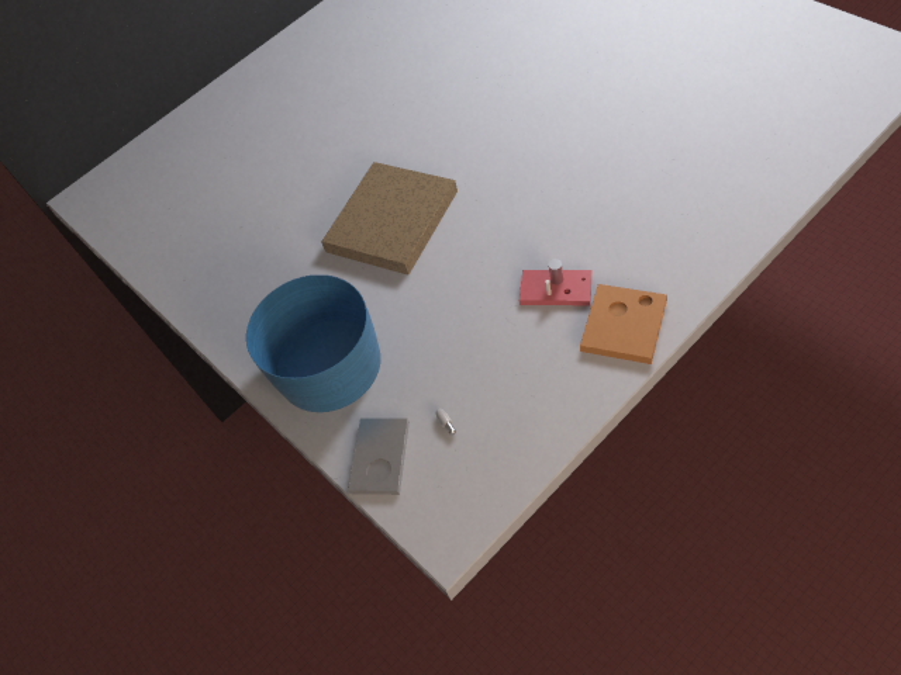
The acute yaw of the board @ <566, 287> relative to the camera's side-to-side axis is 8 degrees.
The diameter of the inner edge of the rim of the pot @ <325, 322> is 140 millimeters.
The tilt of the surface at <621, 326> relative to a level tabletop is 0 degrees.
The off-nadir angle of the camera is 35 degrees.
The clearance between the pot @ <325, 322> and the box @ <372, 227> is 87 millimeters.
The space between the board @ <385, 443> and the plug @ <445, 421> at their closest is 32 millimeters.
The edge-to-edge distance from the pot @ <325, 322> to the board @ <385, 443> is 28 millimeters.
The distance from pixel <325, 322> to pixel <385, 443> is 198 millimeters.
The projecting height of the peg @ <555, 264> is 30 millimeters.
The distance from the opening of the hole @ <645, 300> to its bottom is 6 millimeters.
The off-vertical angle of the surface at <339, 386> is 4 degrees.
